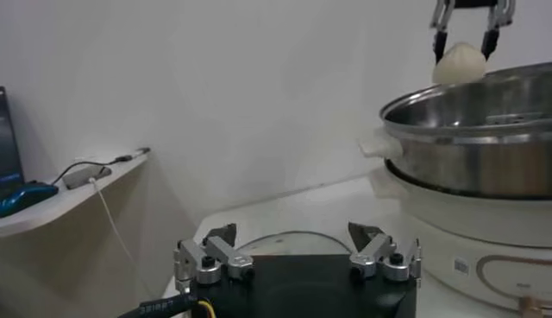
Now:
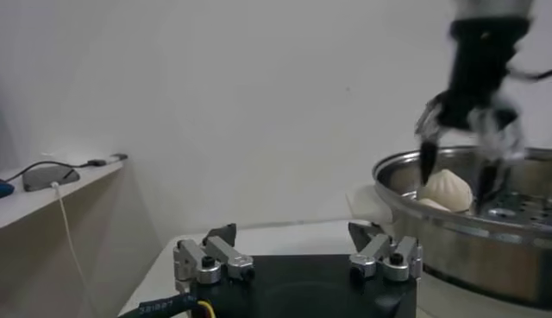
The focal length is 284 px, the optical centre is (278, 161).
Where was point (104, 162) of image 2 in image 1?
[130, 157]
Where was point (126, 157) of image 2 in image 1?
[149, 150]
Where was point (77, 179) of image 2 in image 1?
[110, 173]
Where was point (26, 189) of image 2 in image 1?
[68, 188]
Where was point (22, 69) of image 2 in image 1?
[41, 83]
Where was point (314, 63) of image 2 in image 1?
[311, 25]
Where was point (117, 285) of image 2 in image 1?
[162, 269]
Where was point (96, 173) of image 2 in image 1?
[125, 167]
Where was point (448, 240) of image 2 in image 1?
[457, 156]
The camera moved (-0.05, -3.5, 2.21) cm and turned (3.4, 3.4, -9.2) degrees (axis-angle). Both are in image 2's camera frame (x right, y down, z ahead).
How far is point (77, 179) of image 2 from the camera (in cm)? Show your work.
Match in image 1: (110, 173)
Lens distortion: small
With the camera's turn undone = (110, 173) rotated by (-3.4, -3.4, 9.2) degrees = (85, 161)
Parallax in y = 161 − 179 = -18 px
Pixels from centre = 161 − 161 = 0 px
Depth = (focal length × move down − pixels from centre × move ahead) ÷ parallax = (284 × (-3.5) − 0 × 2.21) ÷ (-18) = (-994 − 0) ÷ (-18) = -994 ÷ (-18) = 55.2 cm
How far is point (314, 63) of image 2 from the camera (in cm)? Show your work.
Match in image 1: (311, 25)
Lens distortion: small
With the camera's turn undone = (311, 25) rotated by (-3.4, -3.4, 9.2) degrees = (313, 51)
Parallax in y = 51 − 63 = -12 px
Pixels from centre = 51 − 161 = -110 px
Depth = (focal length × move down − pixels from centre × move ahead) ÷ parallax = (284 × (-3.5) − (-110) × 2.21) ÷ (-12) = (-994 − (-243.1)) ÷ (-12) = -750.9 ÷ (-12) = 62.6 cm
